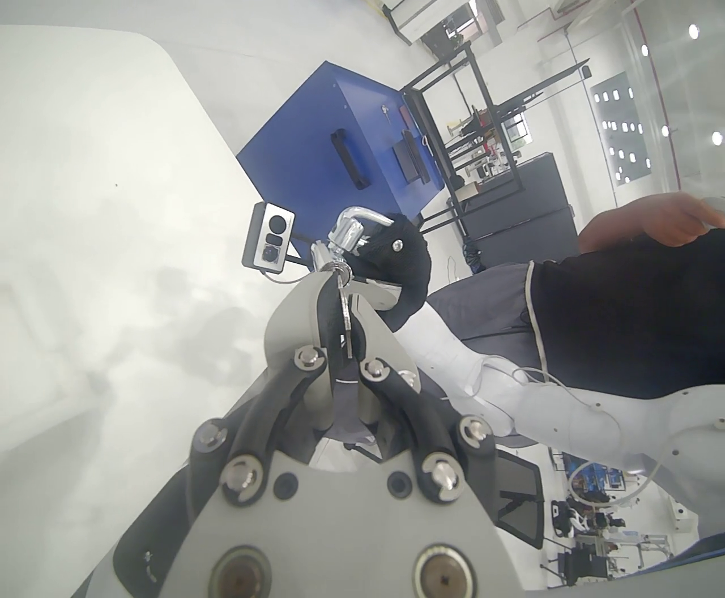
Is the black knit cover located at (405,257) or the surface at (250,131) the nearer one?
black knit cover located at (405,257)
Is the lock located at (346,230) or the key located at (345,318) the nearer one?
key
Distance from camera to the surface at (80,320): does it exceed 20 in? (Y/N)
N.
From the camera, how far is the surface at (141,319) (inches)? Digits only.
13.3
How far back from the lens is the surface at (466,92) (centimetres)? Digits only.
447.5
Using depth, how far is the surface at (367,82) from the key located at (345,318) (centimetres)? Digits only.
91.6
